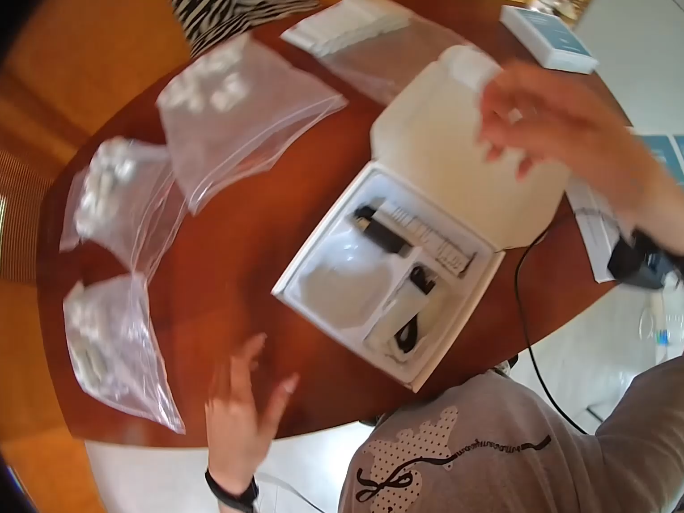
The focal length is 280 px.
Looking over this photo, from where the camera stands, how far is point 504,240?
25.4cm

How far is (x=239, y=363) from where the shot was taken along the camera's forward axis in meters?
0.217

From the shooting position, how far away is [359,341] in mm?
262

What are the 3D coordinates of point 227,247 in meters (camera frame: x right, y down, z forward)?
(-0.147, -0.012, 0.329)

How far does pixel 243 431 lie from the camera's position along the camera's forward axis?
18.5 cm

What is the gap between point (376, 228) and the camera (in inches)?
12.27

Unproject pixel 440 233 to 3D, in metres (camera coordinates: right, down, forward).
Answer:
(0.112, -0.027, 0.302)

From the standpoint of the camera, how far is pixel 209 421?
200mm

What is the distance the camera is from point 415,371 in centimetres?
25.5

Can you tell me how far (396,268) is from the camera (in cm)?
26.9

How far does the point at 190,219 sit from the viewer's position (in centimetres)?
34.4

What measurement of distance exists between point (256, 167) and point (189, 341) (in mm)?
245

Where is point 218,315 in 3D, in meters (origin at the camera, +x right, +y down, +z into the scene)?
(-0.158, 0.073, 0.319)
